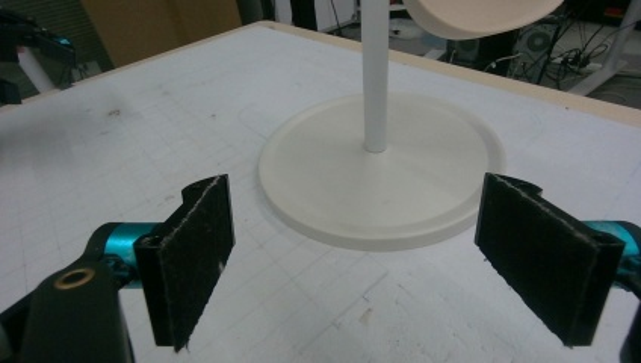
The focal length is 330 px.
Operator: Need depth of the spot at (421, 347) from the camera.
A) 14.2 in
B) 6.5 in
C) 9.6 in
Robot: B
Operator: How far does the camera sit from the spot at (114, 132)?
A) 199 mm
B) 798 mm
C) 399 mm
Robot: C
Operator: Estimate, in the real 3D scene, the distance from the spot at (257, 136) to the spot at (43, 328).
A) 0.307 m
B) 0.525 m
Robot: A
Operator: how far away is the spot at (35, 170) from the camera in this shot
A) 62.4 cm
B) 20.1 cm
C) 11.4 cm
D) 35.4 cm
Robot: D
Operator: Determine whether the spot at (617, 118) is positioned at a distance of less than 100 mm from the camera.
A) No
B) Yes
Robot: A
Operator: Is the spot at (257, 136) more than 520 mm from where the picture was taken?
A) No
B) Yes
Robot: A
